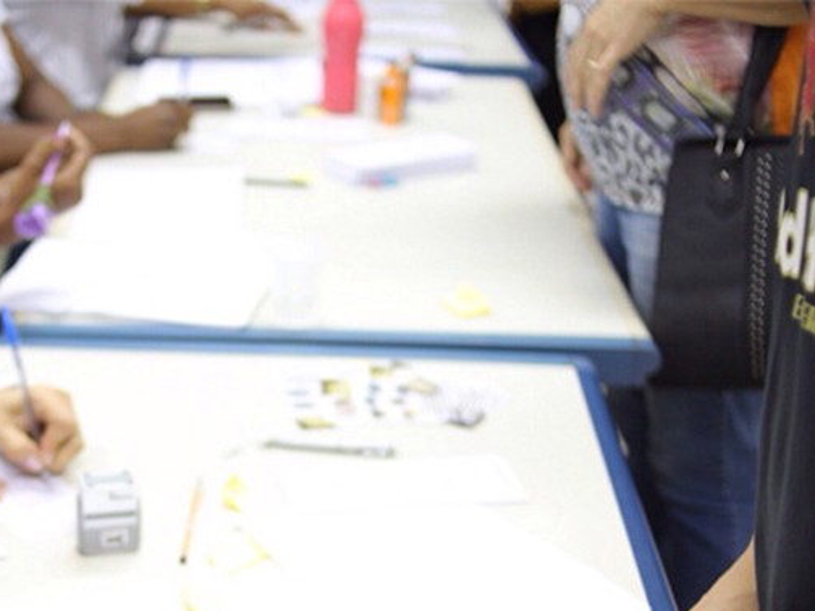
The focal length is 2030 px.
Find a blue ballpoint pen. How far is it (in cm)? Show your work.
Pixel: (20, 374)
Endpoints: (4, 307), (46, 476)
Size in the image = √((46 - 4)² + (476 - 307)²) = 174 px
True size ≈ 15.5 cm
Depth = focal length × true size / size in the image = 2030 × 15.5 / 174 = 180.8 cm
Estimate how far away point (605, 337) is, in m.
1.94
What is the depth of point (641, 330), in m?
1.95
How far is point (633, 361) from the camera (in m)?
1.94
